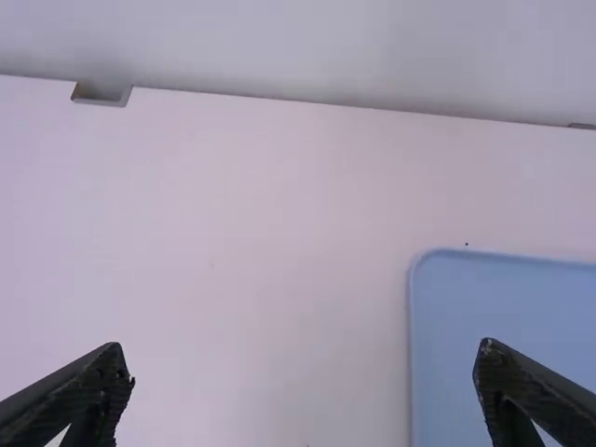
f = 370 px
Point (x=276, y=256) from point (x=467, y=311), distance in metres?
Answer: ~0.184 metres
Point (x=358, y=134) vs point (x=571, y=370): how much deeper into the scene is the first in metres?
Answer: ~0.097 metres
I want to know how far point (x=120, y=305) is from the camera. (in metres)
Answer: ~0.323 metres
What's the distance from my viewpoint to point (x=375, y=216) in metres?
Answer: ~0.372 metres
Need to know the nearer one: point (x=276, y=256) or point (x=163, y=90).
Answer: point (x=276, y=256)
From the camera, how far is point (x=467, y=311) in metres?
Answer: ~0.334 metres
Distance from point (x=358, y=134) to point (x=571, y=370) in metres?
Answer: ~0.303 metres
